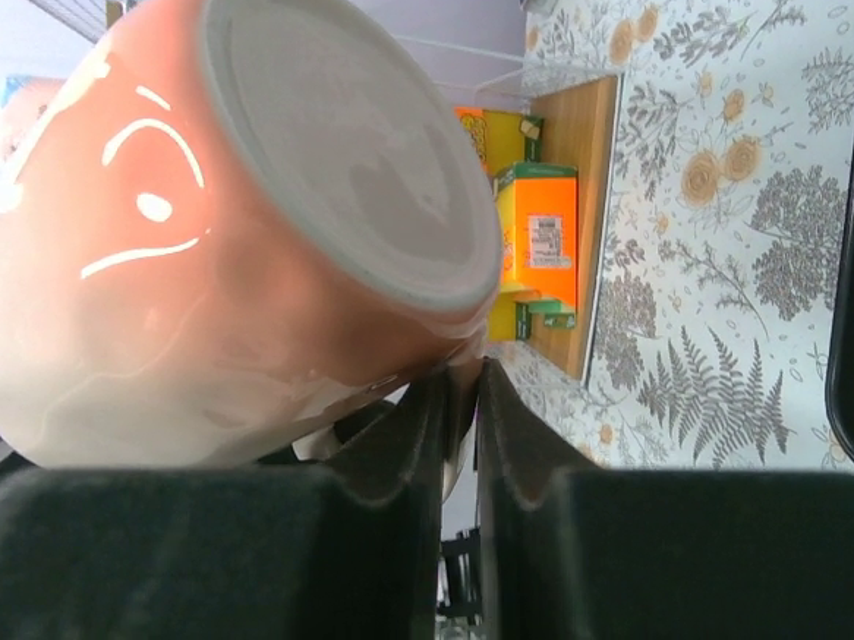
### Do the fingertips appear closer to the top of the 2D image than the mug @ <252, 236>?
no

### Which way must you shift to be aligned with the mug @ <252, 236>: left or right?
left

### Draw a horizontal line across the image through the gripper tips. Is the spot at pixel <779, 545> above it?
no

